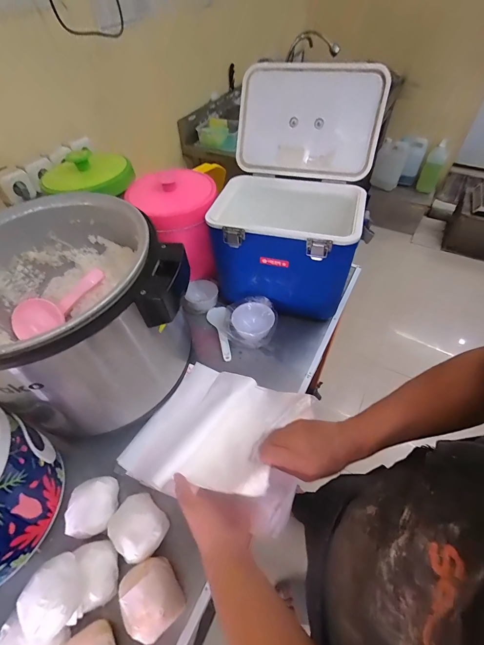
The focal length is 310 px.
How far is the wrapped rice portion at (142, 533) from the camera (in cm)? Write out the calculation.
Edge pixels: (116, 550), (163, 511)
Actual size ≈ 9.7 cm
Size in the image = sqrt((163 - 116)^2 + (550 - 511)^2) = 61 px
Depth = focal length * actual size / size in the image = 310 * 9.7 / 61 = 49.3 cm
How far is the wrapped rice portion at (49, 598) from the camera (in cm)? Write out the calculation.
Edge pixels: (77, 560), (24, 636)
Actual size ≈ 12.2 cm
Size in the image = sqrt((77 - 24)^2 + (636 - 560)^2) = 93 px
Depth = focal length * actual size / size in the image = 310 * 12.2 / 93 = 40.7 cm
